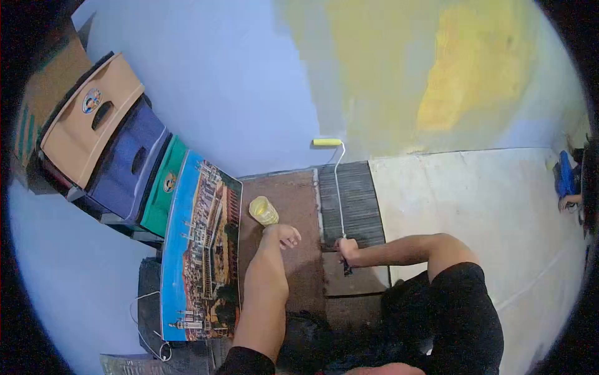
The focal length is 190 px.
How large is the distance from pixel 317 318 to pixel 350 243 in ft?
1.121

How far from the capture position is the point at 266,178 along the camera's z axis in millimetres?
981

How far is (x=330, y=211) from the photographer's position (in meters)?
0.840

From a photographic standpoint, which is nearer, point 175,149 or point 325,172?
point 175,149

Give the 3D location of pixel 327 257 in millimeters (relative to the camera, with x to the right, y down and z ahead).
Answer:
(96, 291, 743)

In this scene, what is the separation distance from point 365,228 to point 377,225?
58 mm

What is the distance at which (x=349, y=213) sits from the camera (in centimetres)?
79.7

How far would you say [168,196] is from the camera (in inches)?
22.28

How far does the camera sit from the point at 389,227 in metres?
0.748

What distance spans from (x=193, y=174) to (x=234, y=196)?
0.860 ft

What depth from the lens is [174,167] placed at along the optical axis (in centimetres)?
62.0

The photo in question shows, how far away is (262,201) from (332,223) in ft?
1.011

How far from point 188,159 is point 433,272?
0.878 metres

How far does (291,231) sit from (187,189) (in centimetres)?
43.1

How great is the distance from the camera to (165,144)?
586mm

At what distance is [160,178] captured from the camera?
55.2 cm

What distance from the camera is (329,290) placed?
0.669 meters

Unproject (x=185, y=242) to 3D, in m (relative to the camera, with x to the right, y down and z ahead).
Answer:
(-0.418, 0.198, 0.561)

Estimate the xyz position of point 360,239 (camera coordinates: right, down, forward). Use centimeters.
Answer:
(22.9, 21.6, 72.8)
